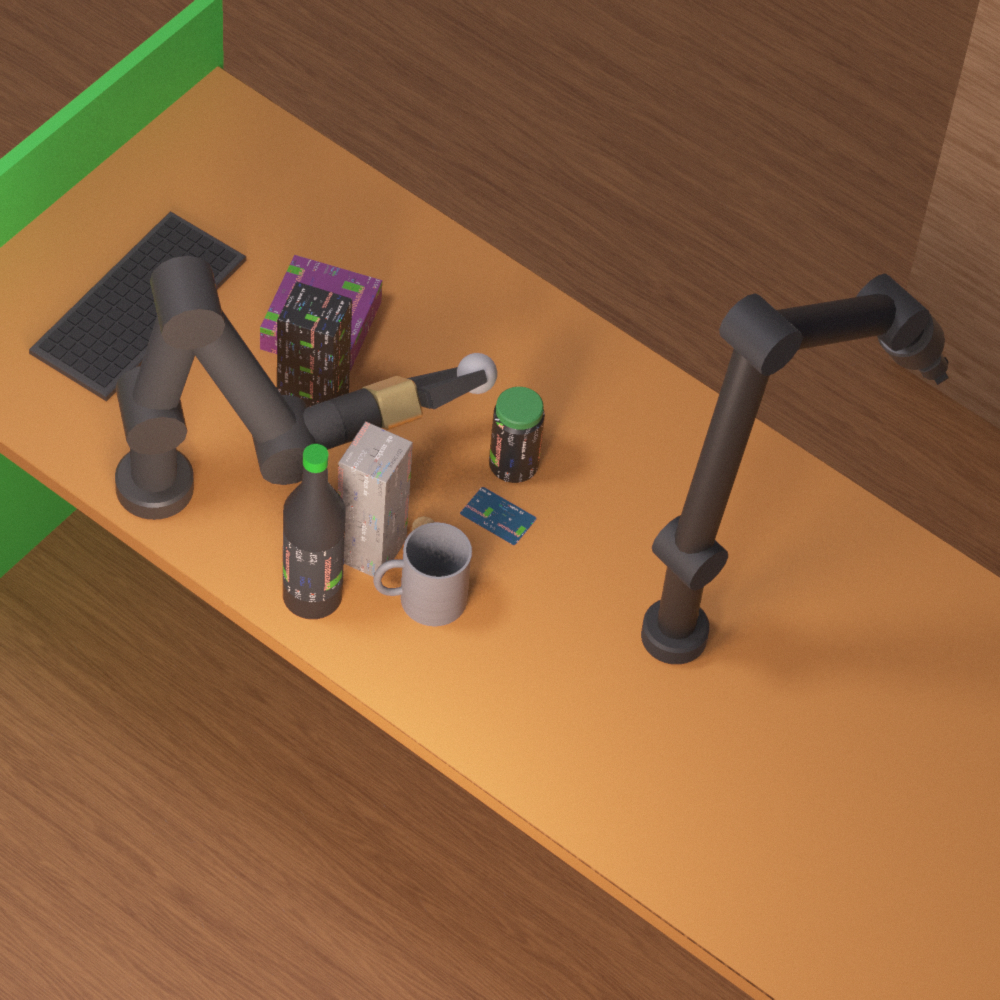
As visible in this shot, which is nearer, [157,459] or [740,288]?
[157,459]

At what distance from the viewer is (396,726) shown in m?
4.076

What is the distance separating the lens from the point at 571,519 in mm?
4271

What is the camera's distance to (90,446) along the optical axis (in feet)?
14.083

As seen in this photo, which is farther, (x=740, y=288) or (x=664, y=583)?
(x=740, y=288)

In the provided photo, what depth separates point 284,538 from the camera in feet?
13.306

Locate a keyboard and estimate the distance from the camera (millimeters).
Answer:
(126, 307), 4407 millimeters

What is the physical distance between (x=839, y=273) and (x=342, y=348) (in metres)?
1.476

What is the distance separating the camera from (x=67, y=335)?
4377 millimetres

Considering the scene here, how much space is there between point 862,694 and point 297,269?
3.125 feet

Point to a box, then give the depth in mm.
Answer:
[314, 344], 4184 mm

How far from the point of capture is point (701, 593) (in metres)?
4.072

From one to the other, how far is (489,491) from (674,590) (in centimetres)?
35.0

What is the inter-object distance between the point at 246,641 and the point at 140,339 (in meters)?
0.755

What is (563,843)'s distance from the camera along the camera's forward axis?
3994 mm

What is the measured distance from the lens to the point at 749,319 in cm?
370.0

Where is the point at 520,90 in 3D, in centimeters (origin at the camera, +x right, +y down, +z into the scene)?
(3.5, -70.2, 567.3)

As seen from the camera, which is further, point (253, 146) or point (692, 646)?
point (253, 146)

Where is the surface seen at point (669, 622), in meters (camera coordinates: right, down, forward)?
(0.210, 0.152, 4.108)
